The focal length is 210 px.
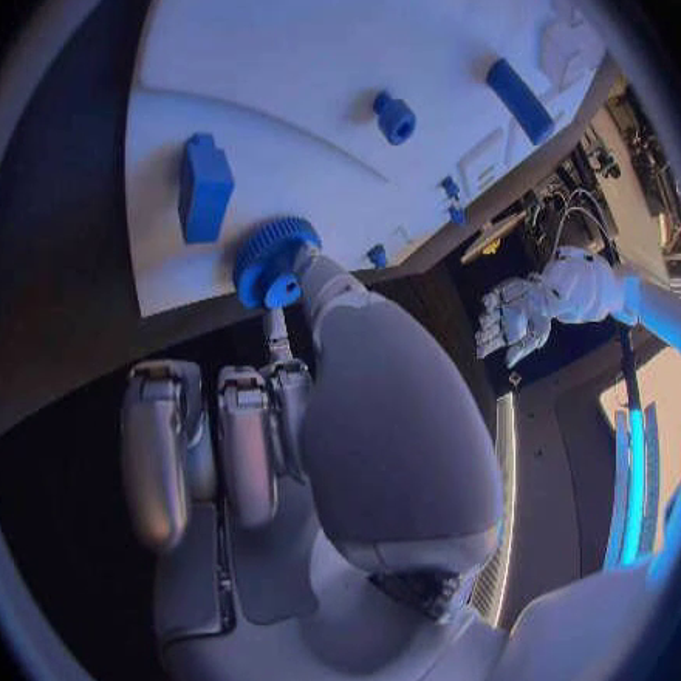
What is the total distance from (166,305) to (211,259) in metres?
0.04

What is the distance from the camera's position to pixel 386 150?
0.09 meters

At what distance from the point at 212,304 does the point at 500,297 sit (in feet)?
1.24

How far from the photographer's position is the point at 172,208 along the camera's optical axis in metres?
0.06

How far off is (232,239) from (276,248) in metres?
0.03

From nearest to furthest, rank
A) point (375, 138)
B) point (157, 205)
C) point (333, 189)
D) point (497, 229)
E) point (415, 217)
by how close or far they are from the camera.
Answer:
point (157, 205) → point (375, 138) → point (333, 189) → point (415, 217) → point (497, 229)

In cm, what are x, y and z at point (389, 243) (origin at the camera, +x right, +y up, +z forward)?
(6.2, 9.8, 25.0)

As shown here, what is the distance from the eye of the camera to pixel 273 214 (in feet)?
0.34

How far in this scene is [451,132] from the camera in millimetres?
105

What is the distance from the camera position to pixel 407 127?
6.0cm

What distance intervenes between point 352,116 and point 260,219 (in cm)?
6.3

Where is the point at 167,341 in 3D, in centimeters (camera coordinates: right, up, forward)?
(-15.0, 0.0, 14.3)

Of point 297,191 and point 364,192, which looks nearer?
point 297,191

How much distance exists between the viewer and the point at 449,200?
0.22 m

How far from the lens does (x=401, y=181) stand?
0.14m

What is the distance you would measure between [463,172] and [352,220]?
124mm

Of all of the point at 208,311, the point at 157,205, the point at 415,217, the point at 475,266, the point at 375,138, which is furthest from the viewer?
the point at 475,266

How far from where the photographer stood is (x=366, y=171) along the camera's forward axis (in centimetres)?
11.1

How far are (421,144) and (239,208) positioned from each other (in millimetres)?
114

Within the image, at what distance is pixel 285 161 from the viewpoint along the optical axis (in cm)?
7.7

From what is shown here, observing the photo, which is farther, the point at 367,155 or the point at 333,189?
the point at 333,189

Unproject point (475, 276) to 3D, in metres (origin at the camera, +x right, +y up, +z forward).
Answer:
(1.541, 0.588, 2.054)

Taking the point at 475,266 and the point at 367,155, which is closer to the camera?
the point at 367,155
